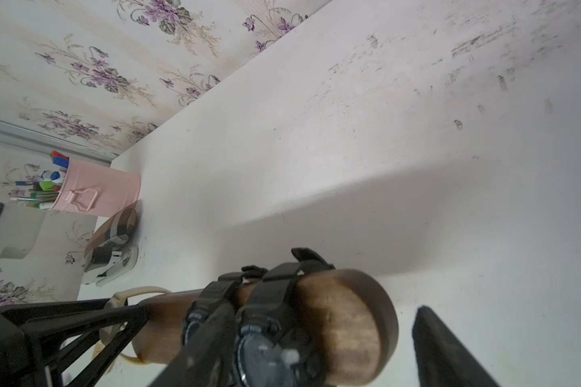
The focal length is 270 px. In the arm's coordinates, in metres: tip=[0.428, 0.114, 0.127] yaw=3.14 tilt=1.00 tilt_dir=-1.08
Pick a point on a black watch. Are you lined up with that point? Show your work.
Black watch: at (278, 360)
Going straight down, the gripper lands at: (373, 311)
Gap right in the picture ≈ -0.043 m
Gap up in the picture ≈ -0.021 m
Picture right, in the arm's axes = (cos(yaw), sin(yaw)) = (cos(3.14), sin(3.14)) = (-1.000, 0.002)
Picture up, in the arm's axes = (-sin(yaw), cos(yaw)) = (-0.002, -1.000)
Move = gap right × picture right + gap up × picture up = -0.043 × (-1.000, 0.002) + (-0.021) × (-0.002, -1.000) = (0.043, 0.021) m
New position = tip + move = (0.428, 0.114) + (0.043, 0.021) = (0.471, 0.135) m
Distance to move = √(0.043² + 0.021²) = 0.048 m
Lined up (within 0.02 m)? 0.048 ≥ 0.02, so no
